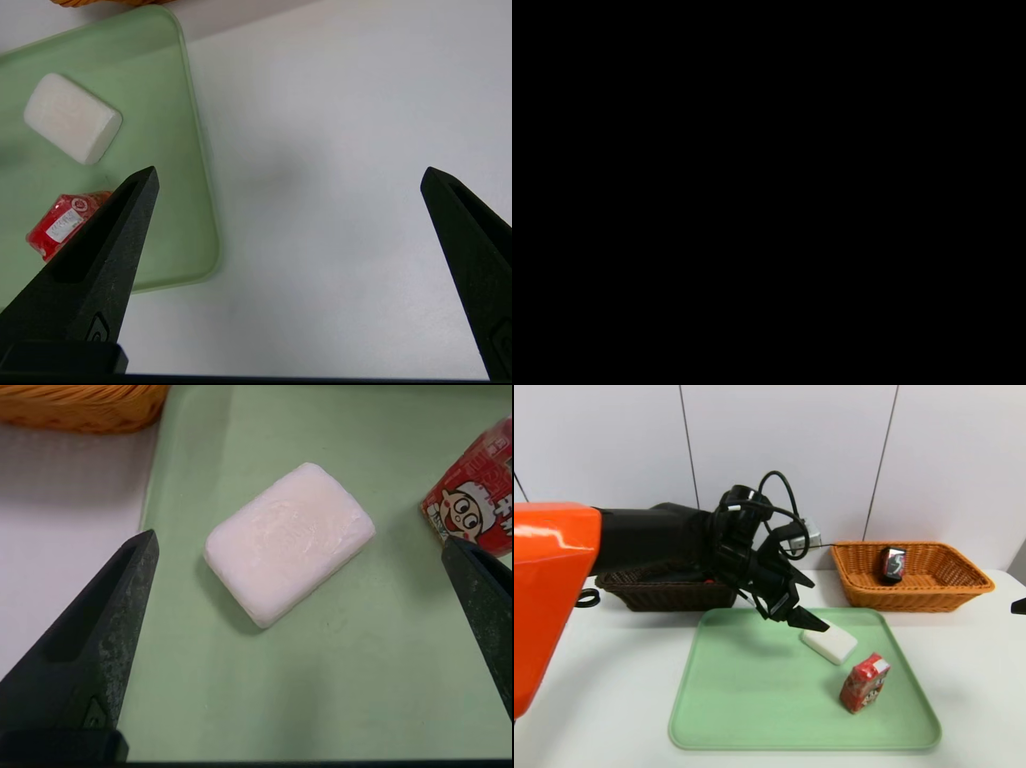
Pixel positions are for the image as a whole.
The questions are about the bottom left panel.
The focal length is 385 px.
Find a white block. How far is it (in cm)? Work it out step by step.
Position in the image: (289, 541)
Edges: (228, 588), (347, 492)
Size in pixels = √((347 − 228)² + (588 − 492)²) = 153 px
Physical size ≈ 8.5 cm
Distance from the camera = focal length × physical size / size in pixels = 385 × 8.5 / 153 = 21.4 cm
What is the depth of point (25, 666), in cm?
7.2
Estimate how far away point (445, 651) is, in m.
0.216
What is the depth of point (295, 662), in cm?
21.8
